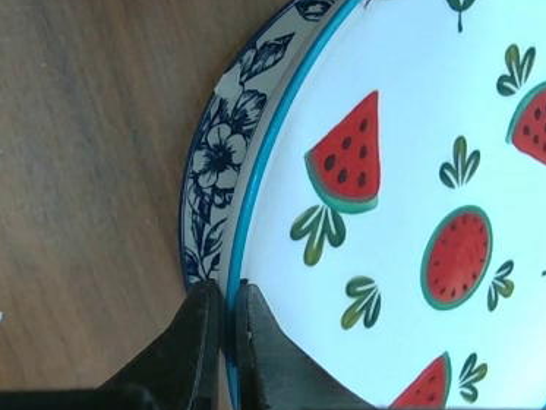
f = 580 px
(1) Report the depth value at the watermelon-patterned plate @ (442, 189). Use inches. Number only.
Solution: 7.7
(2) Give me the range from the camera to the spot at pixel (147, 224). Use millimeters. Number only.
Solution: 245
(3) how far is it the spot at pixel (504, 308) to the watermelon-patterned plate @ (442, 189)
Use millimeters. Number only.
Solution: 66
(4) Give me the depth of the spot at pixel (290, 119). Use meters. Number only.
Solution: 0.145
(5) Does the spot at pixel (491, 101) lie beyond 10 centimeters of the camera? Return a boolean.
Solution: true
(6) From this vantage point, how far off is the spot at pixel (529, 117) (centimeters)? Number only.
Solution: 21.2
